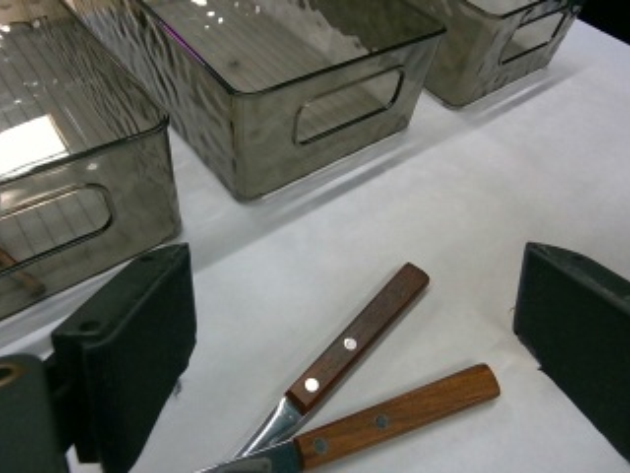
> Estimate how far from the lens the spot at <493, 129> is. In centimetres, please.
33.3 centimetres.
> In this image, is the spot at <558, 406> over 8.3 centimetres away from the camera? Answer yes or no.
Yes.
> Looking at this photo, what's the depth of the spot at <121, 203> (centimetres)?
19.1 centimetres.
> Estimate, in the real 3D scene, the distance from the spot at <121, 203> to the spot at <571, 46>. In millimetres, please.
468 millimetres.
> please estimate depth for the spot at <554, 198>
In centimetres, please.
29.2 centimetres.
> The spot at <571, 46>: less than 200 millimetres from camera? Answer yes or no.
No.
